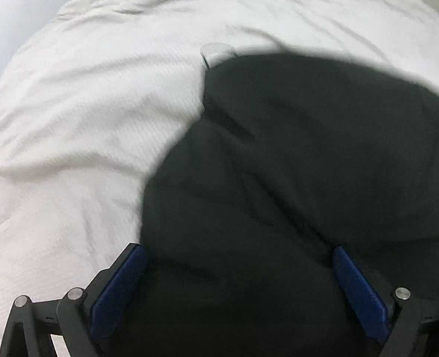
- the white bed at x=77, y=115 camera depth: 10.4 in.
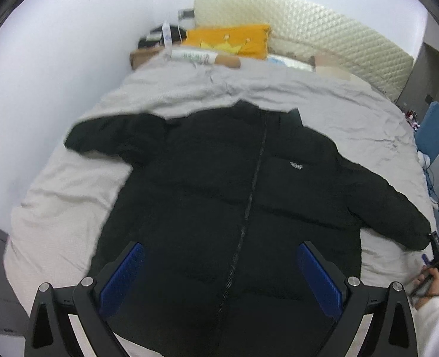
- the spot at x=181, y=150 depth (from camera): 17.6 in.
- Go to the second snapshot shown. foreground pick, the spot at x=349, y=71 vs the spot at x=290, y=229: The spot at x=290, y=229.
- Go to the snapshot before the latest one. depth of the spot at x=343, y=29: 15.2 in.
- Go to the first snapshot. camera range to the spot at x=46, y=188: 9.3 in.
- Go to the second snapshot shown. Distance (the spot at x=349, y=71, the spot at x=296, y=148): 45.0 in.
